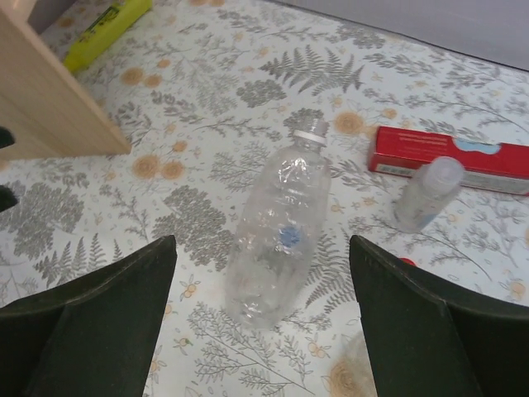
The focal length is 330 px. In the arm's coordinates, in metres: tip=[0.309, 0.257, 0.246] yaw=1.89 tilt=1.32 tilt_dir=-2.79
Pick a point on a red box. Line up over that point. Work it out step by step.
Red box: at (497, 167)
Spot straight below the gripper: (288, 308)
Error right in the picture ≈ 0.229 m
Error up in the picture ≈ 0.135 m
Picture right, in the arm's axes = (cos(yaw), sin(yaw)) = (cos(1.89), sin(1.89)) = (-0.314, 0.949)
Picture up, in the arm's axes = (-sin(yaw), cos(yaw)) = (-0.949, -0.314)
Move = error right · picture right + error up · picture up = 0.229 · (-0.314, 0.949) + 0.135 · (-0.949, -0.314) = (-0.200, 0.175) m
New position = tip + move = (0.309, 0.257) + (-0.200, 0.175) = (0.109, 0.432) m
Length of the move = √((-0.200)² + 0.175²) = 0.266 m
Lined up before the move (within 0.02 m)? 0.266 ≥ 0.02, so no
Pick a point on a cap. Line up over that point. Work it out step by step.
Cap: at (445, 173)
Spot straight below the gripper: (288, 308)
Error right in the picture ≈ 0.143 m
Error up in the picture ≈ 0.095 m
Picture right, in the arm's axes = (cos(yaw), sin(yaw)) = (cos(1.89), sin(1.89)) = (-0.314, 0.949)
Picture up, in the arm's axes = (-sin(yaw), cos(yaw)) = (-0.949, -0.314)
Move = error right · picture right + error up · picture up = 0.143 · (-0.314, 0.949) + 0.095 · (-0.949, -0.314) = (-0.135, 0.106) m
New position = tip + move = (0.309, 0.257) + (-0.135, 0.106) = (0.174, 0.363) m
Length of the move = √((-0.135)² + 0.106²) = 0.172 m
Lined up before the move (within 0.02 m)? 0.172 ≥ 0.02, so no
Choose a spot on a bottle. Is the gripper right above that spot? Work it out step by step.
Bottle: at (434, 186)
Spot straight below the gripper: (288, 308)
Error right in the picture ≈ 0.136 m
Error up in the picture ≈ 0.088 m
Picture right, in the arm's axes = (cos(yaw), sin(yaw)) = (cos(1.89), sin(1.89)) = (-0.314, 0.949)
Picture up, in the arm's axes = (-sin(yaw), cos(yaw)) = (-0.949, -0.314)
Move = error right · picture right + error up · picture up = 0.136 · (-0.314, 0.949) + 0.088 · (-0.949, -0.314) = (-0.126, 0.101) m
New position = tip + move = (0.309, 0.257) + (-0.126, 0.101) = (0.183, 0.358) m
Length of the move = √((-0.126)² + 0.101²) = 0.161 m
Lined up (within 0.02 m)? 0.161 ≥ 0.02, so no
